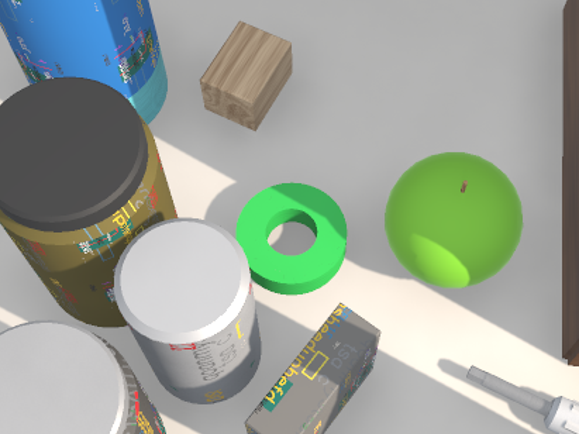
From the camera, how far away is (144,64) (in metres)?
0.571

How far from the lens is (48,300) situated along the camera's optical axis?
1.851 ft

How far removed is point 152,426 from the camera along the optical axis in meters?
0.469

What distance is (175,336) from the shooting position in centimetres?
42.5

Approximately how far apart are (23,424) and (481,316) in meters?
0.280

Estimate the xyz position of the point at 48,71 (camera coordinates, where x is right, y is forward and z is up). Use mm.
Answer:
(-142, 542, 86)

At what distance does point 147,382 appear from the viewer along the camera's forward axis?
540 millimetres

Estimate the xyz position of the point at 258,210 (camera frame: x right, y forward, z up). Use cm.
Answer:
(-1.9, 56.7, 0.4)

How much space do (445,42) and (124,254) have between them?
1.012 feet

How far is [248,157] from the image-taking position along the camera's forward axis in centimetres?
60.6

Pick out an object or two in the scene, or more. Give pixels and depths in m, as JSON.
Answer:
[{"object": "can", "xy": [190, 307], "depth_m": 0.430}]

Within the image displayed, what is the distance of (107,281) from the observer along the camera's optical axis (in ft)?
1.595

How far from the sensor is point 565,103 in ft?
2.001
